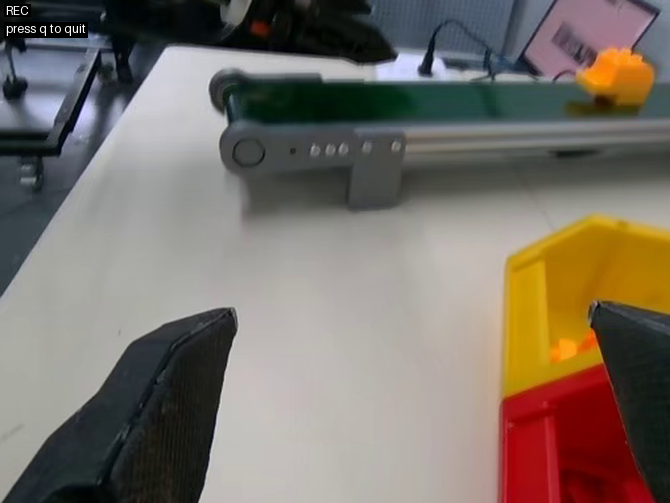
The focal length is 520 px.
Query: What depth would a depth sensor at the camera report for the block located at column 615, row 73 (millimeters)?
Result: ~462 millimetres
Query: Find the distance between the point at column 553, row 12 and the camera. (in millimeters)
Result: ~1233 millimetres
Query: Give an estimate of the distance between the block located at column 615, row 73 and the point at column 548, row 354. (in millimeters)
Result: ~330 millimetres
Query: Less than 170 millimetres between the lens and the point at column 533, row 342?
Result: No
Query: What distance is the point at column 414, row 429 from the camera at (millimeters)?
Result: ~267 millimetres
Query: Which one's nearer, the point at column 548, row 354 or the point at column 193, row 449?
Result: The point at column 193, row 449
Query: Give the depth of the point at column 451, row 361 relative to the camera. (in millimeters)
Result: ~304 millimetres
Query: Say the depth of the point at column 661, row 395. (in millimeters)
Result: ~76 millimetres
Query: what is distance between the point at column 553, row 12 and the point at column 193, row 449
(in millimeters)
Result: ~1409 millimetres
